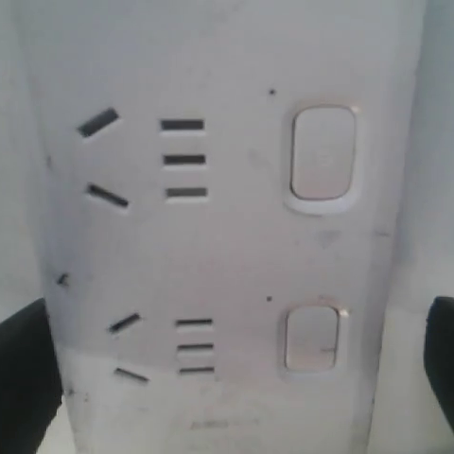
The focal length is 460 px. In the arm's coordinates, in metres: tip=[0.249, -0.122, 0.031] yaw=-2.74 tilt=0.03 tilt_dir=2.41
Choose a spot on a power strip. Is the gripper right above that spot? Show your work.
Power strip: pixel (224, 237)
Spot straight below the gripper: (248, 329)
Gap right in the image: about -0.005 m
Gap up in the image: about 0.037 m
Image right, in the arm's axes = (cos(yaw), sin(yaw)) = (cos(-2.74), sin(-2.74)) = (-0.920, -0.391)
Image up, in the arm's axes = (-sin(yaw), cos(yaw)) = (0.391, -0.920)
Move = gap right * image right + gap up * image up = -0.005 * (-0.920, -0.391) + 0.037 * (0.391, -0.920) = (0.019, -0.032) m
Goal = tip + move = (0.249, -0.122) + (0.019, -0.032) = (0.268, -0.154) m
Distance to move = sqrt(0.019^2 + (-0.032)^2) = 0.037 m
Lined up (within 0.02 m)? 0.037 >= 0.02, so no
